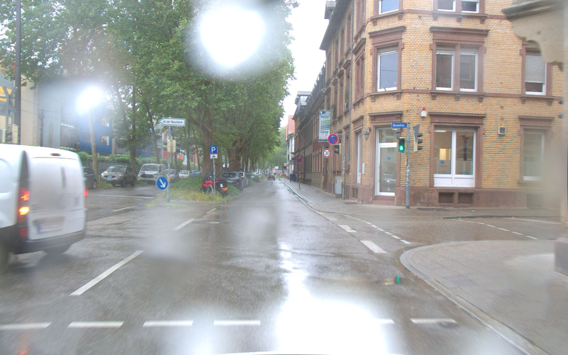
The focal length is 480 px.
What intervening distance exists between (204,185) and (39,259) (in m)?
21.5

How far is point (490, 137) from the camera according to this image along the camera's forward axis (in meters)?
21.3

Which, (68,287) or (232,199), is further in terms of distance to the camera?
(232,199)

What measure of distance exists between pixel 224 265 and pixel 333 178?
24696 mm

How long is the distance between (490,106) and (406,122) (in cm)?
394

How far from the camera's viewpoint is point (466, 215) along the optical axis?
18.3m

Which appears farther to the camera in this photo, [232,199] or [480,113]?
[232,199]

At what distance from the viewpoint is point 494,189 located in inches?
840

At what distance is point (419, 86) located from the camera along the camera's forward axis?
2100cm

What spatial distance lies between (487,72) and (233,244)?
16471 millimetres

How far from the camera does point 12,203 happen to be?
6732 mm

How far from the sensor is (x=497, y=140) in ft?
70.2

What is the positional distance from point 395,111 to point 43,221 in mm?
16690

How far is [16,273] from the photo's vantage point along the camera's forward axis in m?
6.82

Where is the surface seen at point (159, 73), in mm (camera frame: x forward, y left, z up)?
(27362, 7411, 5511)

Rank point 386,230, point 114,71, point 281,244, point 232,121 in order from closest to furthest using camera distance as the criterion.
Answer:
point 281,244, point 386,230, point 114,71, point 232,121

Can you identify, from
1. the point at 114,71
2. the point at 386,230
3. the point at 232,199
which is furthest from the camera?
the point at 114,71

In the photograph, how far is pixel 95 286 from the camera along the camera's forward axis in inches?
276

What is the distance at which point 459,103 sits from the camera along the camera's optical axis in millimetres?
21169

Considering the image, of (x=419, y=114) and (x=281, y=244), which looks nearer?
(x=281, y=244)

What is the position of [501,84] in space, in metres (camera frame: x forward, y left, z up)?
(21.39, -9.53, 3.83)

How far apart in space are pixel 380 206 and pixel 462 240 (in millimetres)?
9725

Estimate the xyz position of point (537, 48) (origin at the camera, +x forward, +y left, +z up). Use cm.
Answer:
(749, -391, 189)
